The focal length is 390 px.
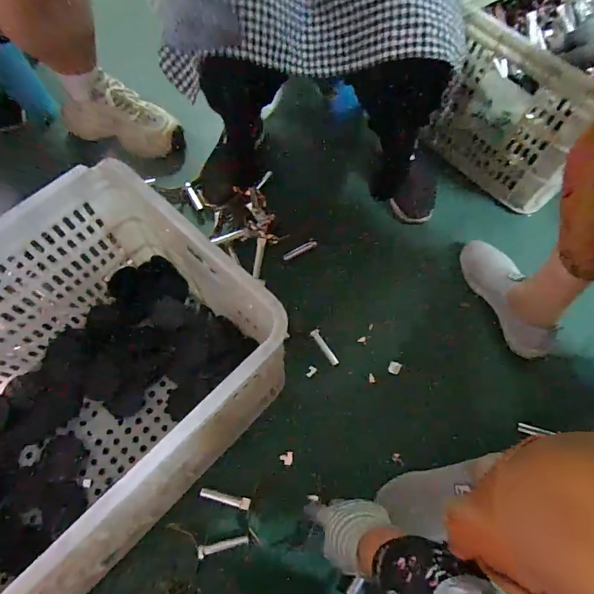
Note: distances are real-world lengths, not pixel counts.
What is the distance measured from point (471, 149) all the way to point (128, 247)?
2.358ft

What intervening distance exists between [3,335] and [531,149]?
98.9cm

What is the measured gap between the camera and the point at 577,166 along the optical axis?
529mm

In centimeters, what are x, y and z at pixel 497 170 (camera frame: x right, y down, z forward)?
(42.3, -26.8, 82.7)

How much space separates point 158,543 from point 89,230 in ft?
1.602

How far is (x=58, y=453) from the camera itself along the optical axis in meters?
0.656

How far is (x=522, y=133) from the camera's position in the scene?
755 millimetres

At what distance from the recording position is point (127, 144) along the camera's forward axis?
98.0 cm

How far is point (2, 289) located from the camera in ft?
1.821

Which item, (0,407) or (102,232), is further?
(0,407)

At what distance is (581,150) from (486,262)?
261mm

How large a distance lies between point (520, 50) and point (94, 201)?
0.736 metres

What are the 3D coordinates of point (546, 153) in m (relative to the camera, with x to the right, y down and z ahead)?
(0.481, -0.277, 0.755)

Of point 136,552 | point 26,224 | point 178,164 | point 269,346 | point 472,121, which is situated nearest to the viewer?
point 269,346

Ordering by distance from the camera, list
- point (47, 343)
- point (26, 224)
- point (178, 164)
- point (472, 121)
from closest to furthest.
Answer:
point (26, 224), point (47, 343), point (472, 121), point (178, 164)

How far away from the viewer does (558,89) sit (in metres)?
0.665

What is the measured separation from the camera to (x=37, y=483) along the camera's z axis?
2.077ft

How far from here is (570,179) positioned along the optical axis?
0.544 metres

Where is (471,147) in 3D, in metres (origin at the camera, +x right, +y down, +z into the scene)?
(0.370, -0.318, 0.832)

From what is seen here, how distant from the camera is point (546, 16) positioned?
2.949 feet

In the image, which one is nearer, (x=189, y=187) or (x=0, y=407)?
(x=0, y=407)

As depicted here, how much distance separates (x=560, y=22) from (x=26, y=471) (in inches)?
55.21

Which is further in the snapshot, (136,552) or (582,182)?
(136,552)
